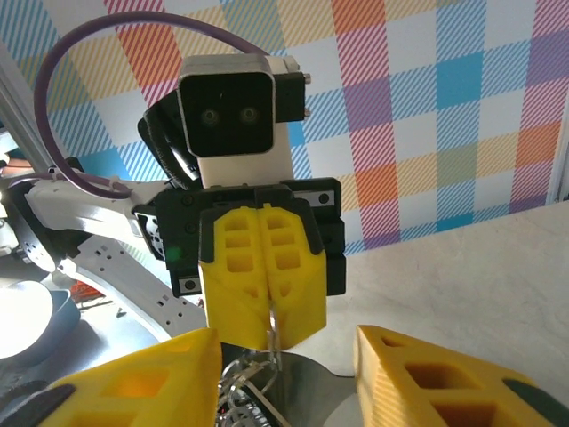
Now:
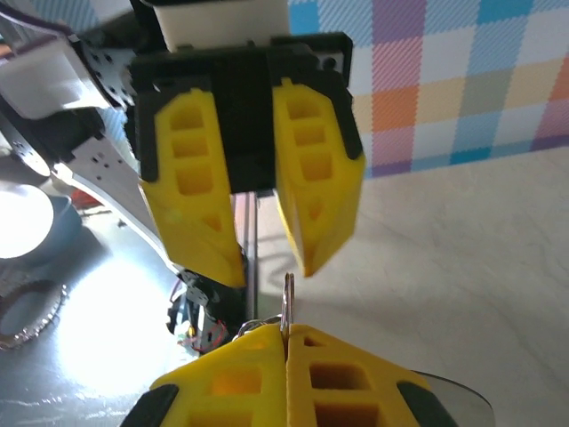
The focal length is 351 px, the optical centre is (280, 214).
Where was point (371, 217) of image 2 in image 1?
[367, 288]
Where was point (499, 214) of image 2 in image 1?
[491, 275]
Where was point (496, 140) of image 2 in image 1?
[476, 206]
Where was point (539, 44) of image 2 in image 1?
[494, 121]
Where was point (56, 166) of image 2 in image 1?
[62, 262]
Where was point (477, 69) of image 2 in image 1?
[446, 146]
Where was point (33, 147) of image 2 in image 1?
[44, 246]
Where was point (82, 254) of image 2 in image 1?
[78, 350]
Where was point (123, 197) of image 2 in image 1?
[125, 284]
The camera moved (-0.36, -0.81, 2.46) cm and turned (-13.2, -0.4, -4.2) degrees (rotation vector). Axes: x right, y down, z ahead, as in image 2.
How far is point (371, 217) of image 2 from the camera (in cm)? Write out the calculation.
Match in image 1: (367, 288)
Lens distortion: small
With the camera's turn undone = (367, 288) rotated by (13.2, 0.4, 4.2) degrees = (365, 212)
Shift in x = 365 − 371 = -6 px, too small to triangulate
Depth ≈ 65.4 cm
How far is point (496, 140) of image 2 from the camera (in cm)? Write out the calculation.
Match in image 1: (476, 206)
Lens distortion: small
With the camera's turn undone = (476, 206) rotated by (13.2, 0.4, 4.2) degrees = (488, 138)
Shift in x = 488 − 496 = -8 px, too small to triangulate
Depth ≈ 75.0 cm
